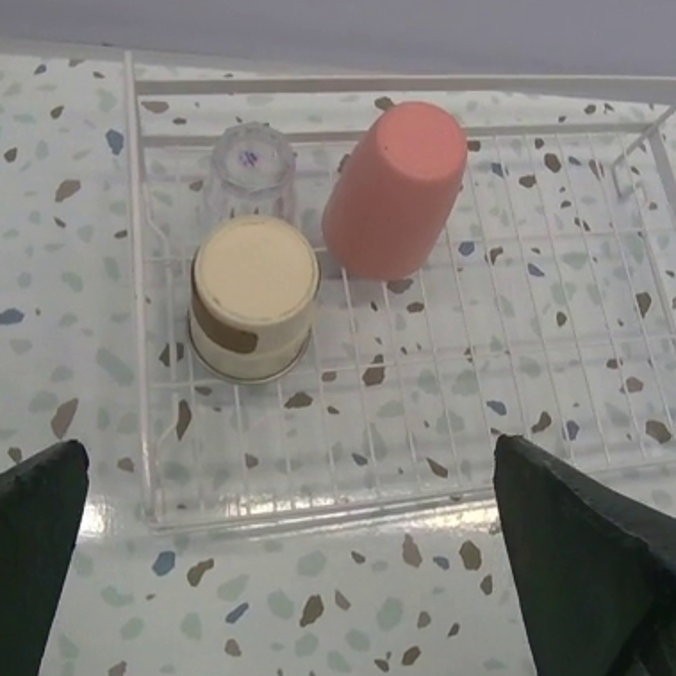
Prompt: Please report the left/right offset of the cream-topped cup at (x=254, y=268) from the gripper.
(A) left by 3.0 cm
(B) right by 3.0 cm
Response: (A) left by 3.0 cm

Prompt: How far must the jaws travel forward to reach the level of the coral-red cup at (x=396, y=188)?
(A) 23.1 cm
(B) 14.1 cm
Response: (A) 23.1 cm

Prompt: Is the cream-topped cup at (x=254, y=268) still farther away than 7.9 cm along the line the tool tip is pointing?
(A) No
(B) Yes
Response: (B) Yes

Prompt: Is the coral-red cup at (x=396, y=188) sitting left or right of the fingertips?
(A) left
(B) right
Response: (B) right

